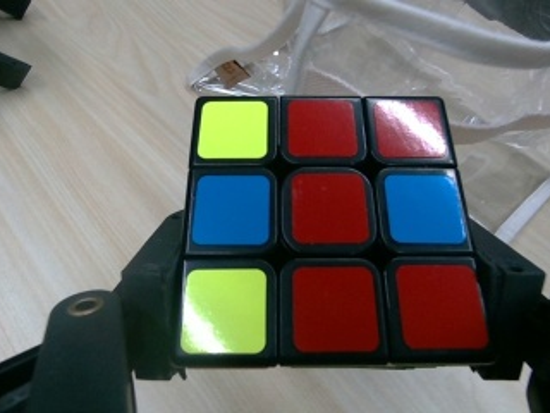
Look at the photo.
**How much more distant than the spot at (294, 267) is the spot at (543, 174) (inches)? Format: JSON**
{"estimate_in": 8.5}

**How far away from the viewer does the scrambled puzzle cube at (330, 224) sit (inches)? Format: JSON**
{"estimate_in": 3.1}

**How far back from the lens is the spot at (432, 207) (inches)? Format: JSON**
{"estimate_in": 3.1}

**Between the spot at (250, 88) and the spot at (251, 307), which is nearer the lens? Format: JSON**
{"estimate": "spot at (251, 307)"}

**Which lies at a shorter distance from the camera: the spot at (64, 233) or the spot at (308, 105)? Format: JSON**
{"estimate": "spot at (308, 105)"}

